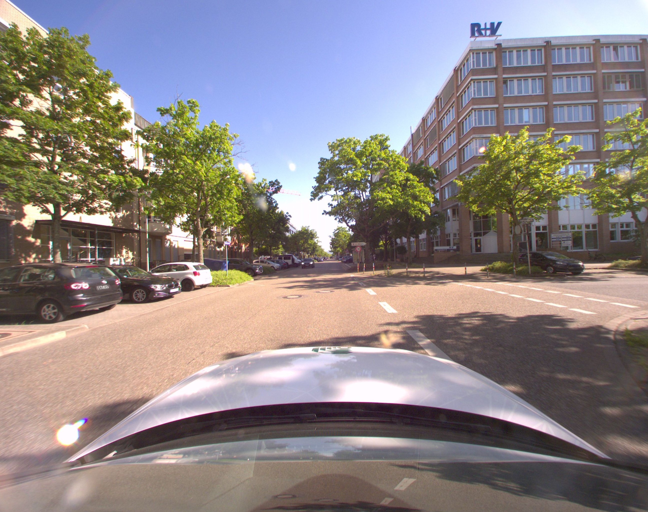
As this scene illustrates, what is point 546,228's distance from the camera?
1109 inches

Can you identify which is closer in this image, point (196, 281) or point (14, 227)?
point (196, 281)

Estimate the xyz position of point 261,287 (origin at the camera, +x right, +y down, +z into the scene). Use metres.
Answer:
(-3.65, 1.76, 13.24)

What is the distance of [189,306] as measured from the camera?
8339 mm

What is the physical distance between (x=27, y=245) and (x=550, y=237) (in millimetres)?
45440

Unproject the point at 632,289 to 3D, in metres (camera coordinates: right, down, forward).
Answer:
(10.81, 1.23, 8.62)

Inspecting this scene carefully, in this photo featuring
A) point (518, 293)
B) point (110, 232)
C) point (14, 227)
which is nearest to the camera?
point (518, 293)

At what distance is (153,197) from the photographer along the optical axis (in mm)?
12166

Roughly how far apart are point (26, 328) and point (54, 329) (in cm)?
89

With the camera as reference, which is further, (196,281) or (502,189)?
(502,189)

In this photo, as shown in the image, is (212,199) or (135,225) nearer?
(212,199)

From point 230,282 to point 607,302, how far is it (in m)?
15.7

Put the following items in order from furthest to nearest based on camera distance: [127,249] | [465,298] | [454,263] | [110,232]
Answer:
[454,263]
[127,249]
[110,232]
[465,298]

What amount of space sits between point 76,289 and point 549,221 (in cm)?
3865

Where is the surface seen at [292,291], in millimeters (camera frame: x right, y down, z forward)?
(-1584, 1610, 10612)

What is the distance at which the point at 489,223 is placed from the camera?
36.5 meters

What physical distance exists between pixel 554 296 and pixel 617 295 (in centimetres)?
203

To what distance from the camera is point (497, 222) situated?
92.6 feet

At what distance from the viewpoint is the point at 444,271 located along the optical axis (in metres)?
18.7

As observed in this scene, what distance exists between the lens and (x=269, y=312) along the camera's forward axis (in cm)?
672

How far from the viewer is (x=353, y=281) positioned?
1413 centimetres

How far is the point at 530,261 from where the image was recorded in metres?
16.8

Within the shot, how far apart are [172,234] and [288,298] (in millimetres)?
25637
